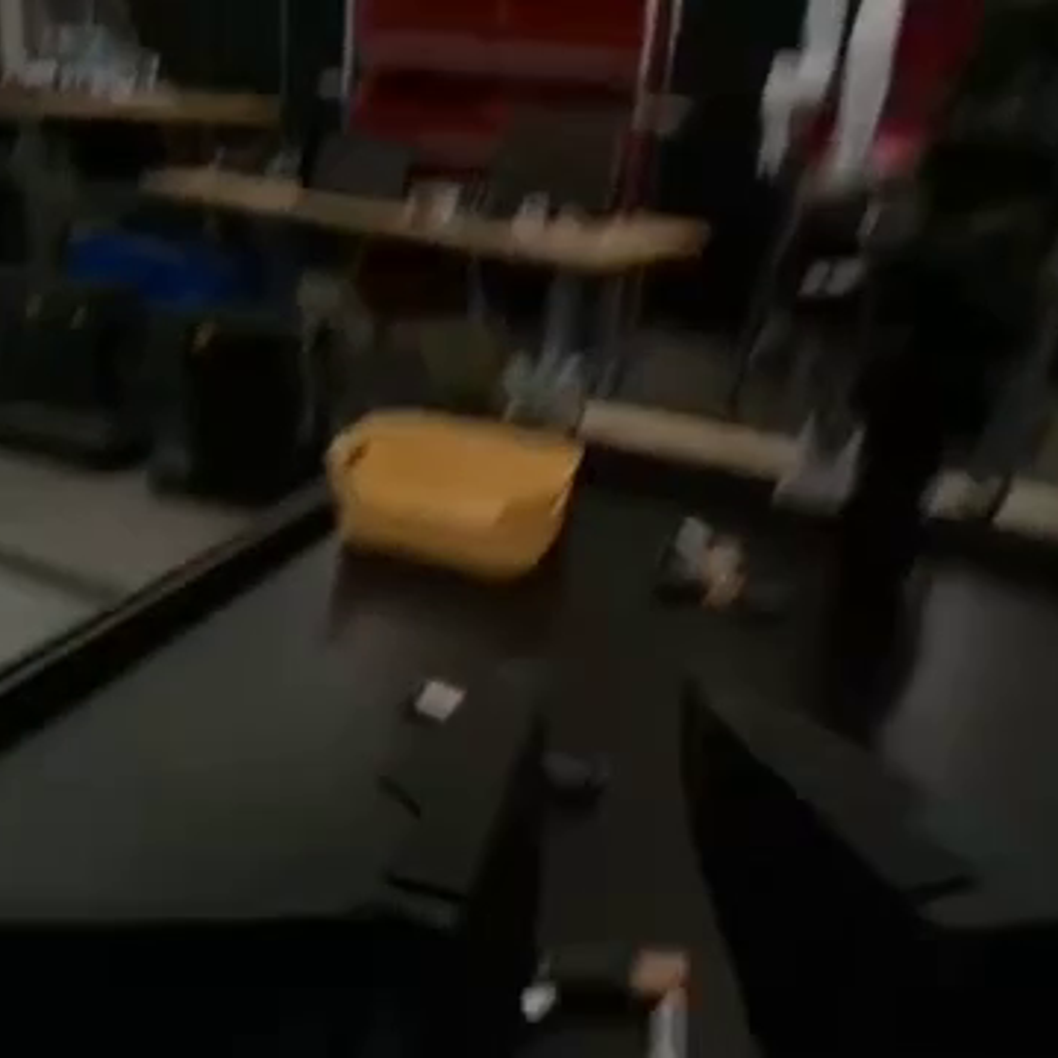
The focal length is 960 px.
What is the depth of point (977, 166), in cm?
56.1
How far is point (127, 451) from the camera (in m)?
2.847
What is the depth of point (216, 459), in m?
2.619
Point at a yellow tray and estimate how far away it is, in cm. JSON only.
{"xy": [451, 483], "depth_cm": 68.3}
